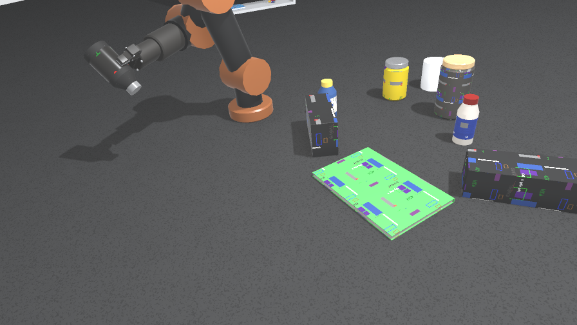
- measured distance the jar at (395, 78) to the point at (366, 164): 0.350 m
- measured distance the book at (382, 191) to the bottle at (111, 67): 0.601 m
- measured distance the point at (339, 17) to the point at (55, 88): 1.415 m
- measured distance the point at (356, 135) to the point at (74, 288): 0.671 m
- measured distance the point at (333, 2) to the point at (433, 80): 1.461 m
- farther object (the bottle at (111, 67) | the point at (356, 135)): the point at (356, 135)
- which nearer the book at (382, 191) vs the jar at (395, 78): the book
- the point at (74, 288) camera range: 0.581 m
